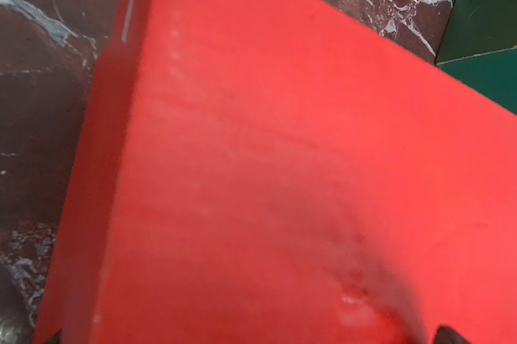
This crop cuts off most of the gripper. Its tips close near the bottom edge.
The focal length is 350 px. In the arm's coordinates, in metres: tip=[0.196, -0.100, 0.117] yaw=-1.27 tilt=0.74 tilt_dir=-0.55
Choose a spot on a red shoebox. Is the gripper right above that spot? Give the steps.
Red shoebox: pixel (314, 206)
Spot straight below the gripper: (256, 342)
Error right in the picture ≈ 0.008 m
Error up in the picture ≈ 0.036 m
Picture right, in the arm's axes = (cos(yaw), sin(yaw)) = (cos(-1.27), sin(-1.27)) = (0.296, -0.955)
Picture up, in the arm's axes = (-sin(yaw), cos(yaw)) = (0.955, 0.296)
Move = error right · picture right + error up · picture up = 0.008 · (0.296, -0.955) + 0.036 · (0.955, 0.296) = (0.037, 0.003) m
Goal = tip + move = (0.196, -0.100) + (0.037, 0.003) = (0.233, -0.097) m
Distance to move = √(0.037² + 0.003²) = 0.037 m
Lined up (within 0.02 m)? 0.037 ≥ 0.02, so no
